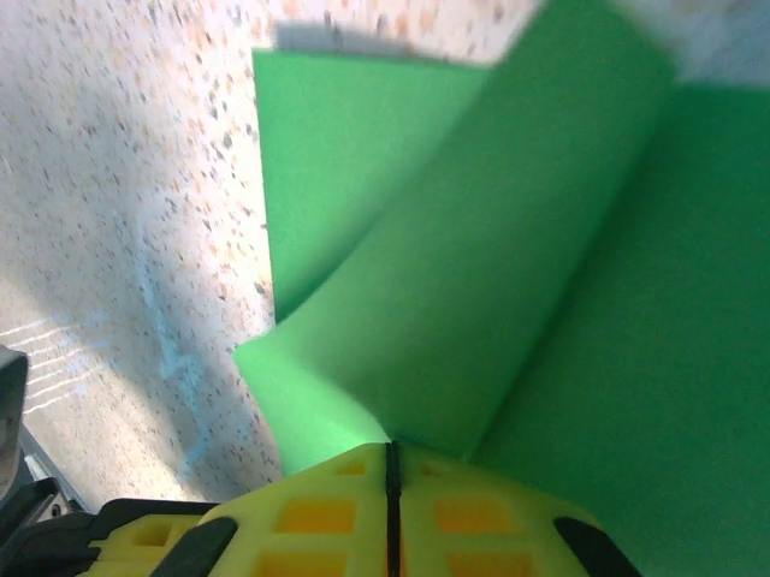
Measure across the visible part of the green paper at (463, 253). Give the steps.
Physical size ≈ 3.5 cm
Edges: (376, 184), (547, 319)
Size in pixels = √((547 - 376)² + (319 - 184)²) = 218 px
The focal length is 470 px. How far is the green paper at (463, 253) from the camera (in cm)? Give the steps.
Depth = focal length × physical size / size in pixels = 470 × 3.5 / 218 = 7.5 cm
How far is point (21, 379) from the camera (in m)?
0.131
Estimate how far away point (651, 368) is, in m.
0.061
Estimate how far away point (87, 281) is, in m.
0.206
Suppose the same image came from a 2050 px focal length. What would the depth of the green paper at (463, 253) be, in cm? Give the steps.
Depth = focal length × physical size / size in pixels = 2050 × 3.5 / 218 = 32.9 cm
